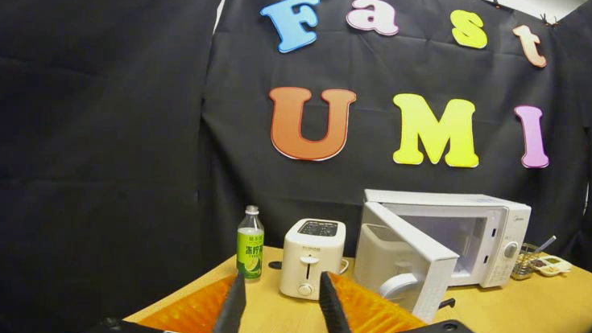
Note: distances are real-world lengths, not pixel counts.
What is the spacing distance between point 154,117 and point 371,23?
95.8 centimetres

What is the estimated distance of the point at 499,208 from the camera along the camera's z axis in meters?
0.43

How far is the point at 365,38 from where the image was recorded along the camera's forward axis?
908 mm

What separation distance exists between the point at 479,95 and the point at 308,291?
98.9 cm

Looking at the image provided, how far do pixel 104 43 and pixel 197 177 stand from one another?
671mm

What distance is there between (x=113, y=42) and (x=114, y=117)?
11.27 inches

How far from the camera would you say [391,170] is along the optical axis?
33.41 inches

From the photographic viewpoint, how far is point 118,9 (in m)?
0.55

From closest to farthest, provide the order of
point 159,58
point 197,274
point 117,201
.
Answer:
point 117,201 → point 159,58 → point 197,274

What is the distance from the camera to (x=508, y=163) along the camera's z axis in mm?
737

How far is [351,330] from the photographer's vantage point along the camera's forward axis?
0.08 m

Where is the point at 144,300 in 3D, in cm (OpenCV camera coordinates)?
(-54.7, 55.8, 69.6)

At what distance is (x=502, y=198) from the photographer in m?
0.73

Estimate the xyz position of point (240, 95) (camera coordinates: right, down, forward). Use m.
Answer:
(-0.221, -0.322, 0.972)

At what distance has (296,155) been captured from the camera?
3.017 feet

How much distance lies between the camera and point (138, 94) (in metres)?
0.70

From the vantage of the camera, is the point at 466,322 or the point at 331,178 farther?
the point at 331,178

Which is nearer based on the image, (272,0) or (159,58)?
(159,58)

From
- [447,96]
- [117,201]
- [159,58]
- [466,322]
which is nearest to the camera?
[466,322]

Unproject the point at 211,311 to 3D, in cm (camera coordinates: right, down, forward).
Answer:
(-3.8, 7.5, 9.5)

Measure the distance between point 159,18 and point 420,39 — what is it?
1.04 m

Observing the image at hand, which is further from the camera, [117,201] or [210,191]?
[210,191]

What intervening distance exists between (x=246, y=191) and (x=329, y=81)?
0.56 metres
